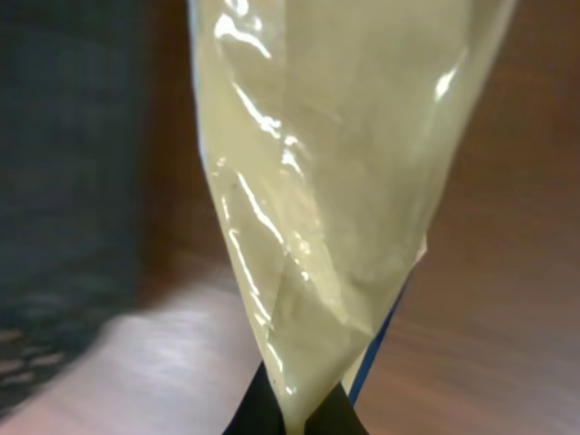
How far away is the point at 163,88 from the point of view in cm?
30.6

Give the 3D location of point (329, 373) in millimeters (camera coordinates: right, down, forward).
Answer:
(7, 28, 75)

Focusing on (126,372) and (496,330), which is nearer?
(496,330)

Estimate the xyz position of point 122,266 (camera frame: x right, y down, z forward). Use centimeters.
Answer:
(-13.6, 3.9, 34.4)

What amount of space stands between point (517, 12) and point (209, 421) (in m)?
0.37

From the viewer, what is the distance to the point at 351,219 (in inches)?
10.81

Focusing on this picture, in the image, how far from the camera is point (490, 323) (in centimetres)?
24.6

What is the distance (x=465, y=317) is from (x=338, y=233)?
94mm

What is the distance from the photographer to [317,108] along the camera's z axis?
26.6 centimetres

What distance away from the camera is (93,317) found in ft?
1.05

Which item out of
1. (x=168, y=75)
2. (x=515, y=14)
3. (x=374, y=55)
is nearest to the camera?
(x=515, y=14)

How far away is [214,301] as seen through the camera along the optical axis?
330 mm

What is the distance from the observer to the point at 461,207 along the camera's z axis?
0.786 feet

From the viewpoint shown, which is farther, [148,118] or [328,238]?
[148,118]

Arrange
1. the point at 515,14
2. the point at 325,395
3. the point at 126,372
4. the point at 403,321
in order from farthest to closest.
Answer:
the point at 126,372 → the point at 403,321 → the point at 515,14 → the point at 325,395

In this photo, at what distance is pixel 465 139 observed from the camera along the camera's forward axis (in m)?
0.23

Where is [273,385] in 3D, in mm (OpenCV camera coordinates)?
(-3, 29, 72)

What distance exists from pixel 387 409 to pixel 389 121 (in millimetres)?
194

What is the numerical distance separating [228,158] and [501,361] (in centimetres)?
22.0

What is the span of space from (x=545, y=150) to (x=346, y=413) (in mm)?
209

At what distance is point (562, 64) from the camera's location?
205 millimetres

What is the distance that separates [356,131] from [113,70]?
17.1 cm

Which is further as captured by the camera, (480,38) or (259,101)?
(259,101)
